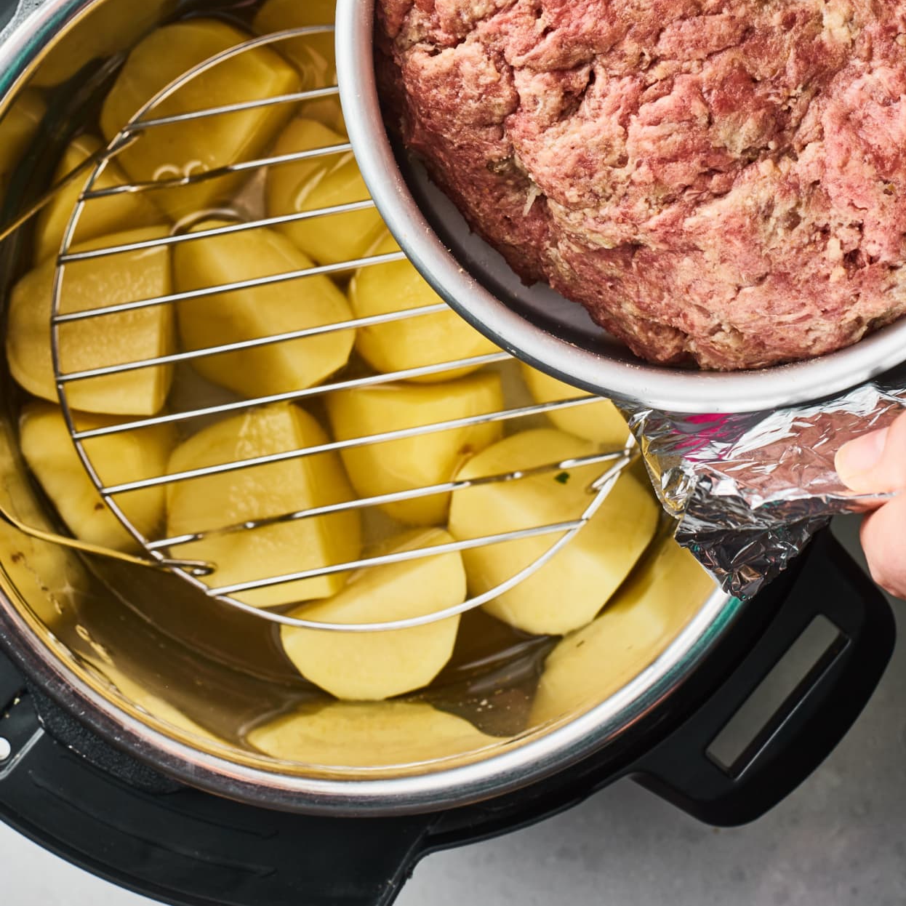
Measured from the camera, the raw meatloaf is 34.0 cm away.
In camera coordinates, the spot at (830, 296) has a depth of 34.8 cm.
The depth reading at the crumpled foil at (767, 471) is 39.5 cm.
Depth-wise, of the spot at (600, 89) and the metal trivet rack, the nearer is the spot at (600, 89).
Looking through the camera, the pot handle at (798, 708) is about 44.3 cm away.
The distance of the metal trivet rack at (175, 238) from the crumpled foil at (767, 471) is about 18.8 cm.
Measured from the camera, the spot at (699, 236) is 34.7 cm away.
